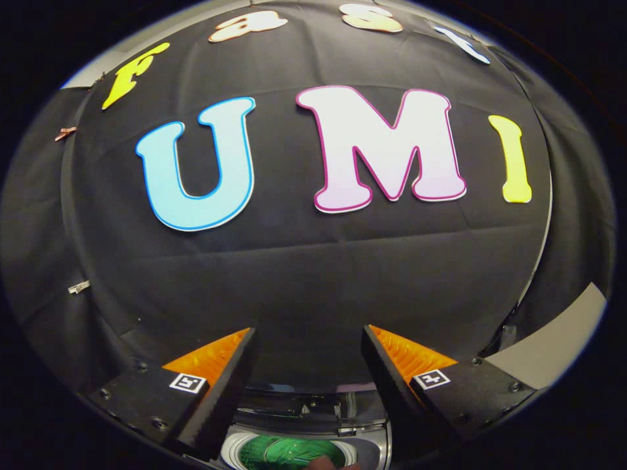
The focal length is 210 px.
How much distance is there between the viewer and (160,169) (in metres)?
0.415

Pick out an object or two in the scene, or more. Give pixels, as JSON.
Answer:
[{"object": "dark glossy band", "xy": [305, 407]}, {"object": "pale grey slanted panel", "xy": [553, 346]}]

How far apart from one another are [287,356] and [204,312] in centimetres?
30.4

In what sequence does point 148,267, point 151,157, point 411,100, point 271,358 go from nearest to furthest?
point 411,100
point 151,157
point 148,267
point 271,358

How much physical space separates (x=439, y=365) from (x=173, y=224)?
22.59 inches

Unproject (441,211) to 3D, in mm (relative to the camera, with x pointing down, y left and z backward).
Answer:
(-66, -302, -438)

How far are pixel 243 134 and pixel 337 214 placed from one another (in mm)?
290

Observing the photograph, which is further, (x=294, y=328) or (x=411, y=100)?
(x=294, y=328)

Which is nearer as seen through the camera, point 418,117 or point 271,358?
point 418,117

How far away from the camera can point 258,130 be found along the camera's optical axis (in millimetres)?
398

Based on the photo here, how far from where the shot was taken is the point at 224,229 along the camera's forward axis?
45.9cm

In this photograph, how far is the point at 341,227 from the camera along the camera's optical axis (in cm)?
45.6

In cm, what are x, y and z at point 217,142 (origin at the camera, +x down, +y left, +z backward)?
(-24.0, 21.2, -40.4)

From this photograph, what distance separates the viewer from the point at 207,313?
1.728ft

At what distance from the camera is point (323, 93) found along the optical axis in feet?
1.214

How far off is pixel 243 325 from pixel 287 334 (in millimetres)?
126

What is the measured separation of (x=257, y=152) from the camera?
0.413 metres

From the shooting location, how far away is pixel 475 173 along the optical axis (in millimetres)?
402
